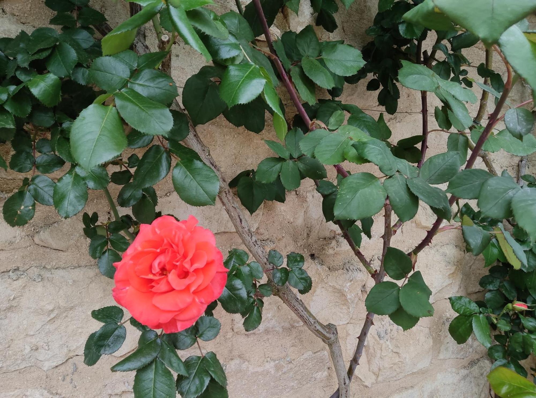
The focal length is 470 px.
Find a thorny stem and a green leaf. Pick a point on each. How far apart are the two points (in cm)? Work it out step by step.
Thorny stem: at (476, 148), depth ≈ 47.4 cm
Green leaf: at (97, 135), depth ≈ 35.4 cm
Offset in the image plane ≈ 33.7 cm
Depth offset = 47.4 - 35.4 = 12.0 cm
Distance = √(offset in the image plane² + depth offset²) = √(33.7² + 12.0²) = 35.8 cm
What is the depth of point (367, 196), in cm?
42.4
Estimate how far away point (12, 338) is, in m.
0.591
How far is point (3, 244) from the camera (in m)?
0.583
